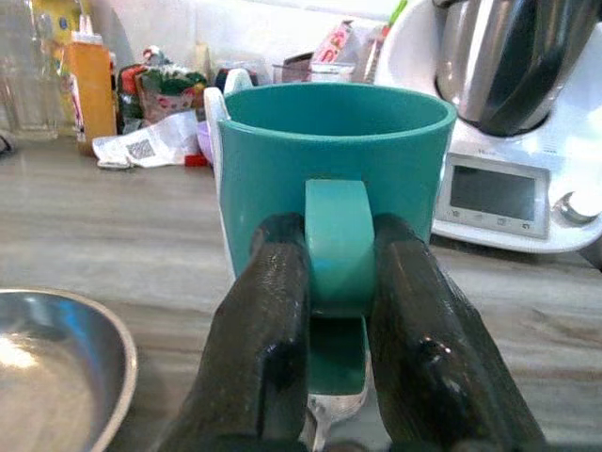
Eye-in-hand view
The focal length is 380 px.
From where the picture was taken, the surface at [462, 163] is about 0.44 m away.
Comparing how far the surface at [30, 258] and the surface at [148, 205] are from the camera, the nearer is the surface at [30, 258].
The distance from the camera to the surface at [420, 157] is 0.10 m.
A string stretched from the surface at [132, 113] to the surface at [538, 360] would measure 0.60 m.
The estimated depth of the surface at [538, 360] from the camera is 0.27 m.
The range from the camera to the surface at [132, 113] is 0.60 m.
